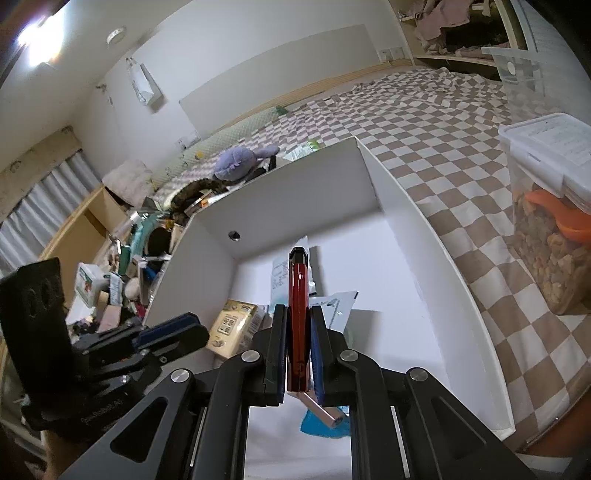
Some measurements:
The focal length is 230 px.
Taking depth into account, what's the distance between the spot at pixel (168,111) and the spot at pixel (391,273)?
145cm
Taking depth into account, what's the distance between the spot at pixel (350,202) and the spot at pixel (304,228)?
8cm
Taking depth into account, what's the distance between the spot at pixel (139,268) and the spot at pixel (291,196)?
31cm
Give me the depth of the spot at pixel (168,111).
100cm
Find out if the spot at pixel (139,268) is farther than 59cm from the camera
no
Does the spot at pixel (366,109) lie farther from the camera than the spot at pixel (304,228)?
yes
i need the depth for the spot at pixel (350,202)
31cm
